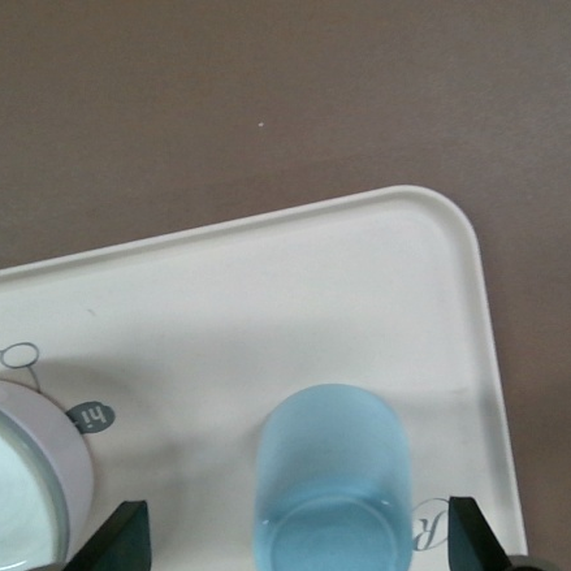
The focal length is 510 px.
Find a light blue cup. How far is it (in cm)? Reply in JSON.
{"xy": [333, 540], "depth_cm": 16.1}
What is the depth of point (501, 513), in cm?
25.9
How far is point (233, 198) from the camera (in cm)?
23.6
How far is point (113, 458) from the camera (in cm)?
25.2
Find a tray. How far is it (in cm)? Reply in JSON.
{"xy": [171, 338], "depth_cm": 24.4}
